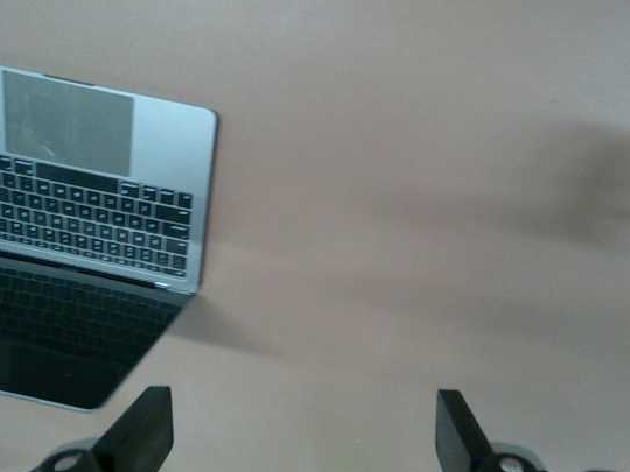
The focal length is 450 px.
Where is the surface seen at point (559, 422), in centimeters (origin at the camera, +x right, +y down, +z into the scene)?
(30.5, 23.3, 54.5)

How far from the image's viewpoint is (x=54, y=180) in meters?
0.503

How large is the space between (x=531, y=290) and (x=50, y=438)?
2.169ft

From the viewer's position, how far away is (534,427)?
1.808 feet

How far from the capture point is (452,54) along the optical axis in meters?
0.426

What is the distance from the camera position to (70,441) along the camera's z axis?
2.082ft

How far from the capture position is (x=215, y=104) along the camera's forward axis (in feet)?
1.528

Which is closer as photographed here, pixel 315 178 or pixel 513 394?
pixel 315 178

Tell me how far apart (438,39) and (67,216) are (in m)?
0.439

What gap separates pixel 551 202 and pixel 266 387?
0.398 meters

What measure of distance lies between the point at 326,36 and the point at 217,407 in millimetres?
463

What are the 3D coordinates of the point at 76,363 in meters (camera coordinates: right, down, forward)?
(-0.200, 0.107, 0.388)

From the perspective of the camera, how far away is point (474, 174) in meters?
0.460

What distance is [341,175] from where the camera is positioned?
476 millimetres

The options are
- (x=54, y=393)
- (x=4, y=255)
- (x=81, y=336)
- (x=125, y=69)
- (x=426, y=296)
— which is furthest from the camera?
(x=4, y=255)

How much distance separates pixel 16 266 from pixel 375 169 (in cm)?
42.1

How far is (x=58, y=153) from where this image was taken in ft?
1.617

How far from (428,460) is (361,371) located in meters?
0.164

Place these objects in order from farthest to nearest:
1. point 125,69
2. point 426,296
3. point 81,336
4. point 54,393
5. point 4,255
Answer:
1. point 4,255
2. point 426,296
3. point 125,69
4. point 81,336
5. point 54,393

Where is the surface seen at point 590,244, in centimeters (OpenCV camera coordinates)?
(29.8, 0.9, 47.0)

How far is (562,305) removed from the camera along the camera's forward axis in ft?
1.627

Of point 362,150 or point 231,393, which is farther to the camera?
point 231,393

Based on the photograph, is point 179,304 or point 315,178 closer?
point 315,178
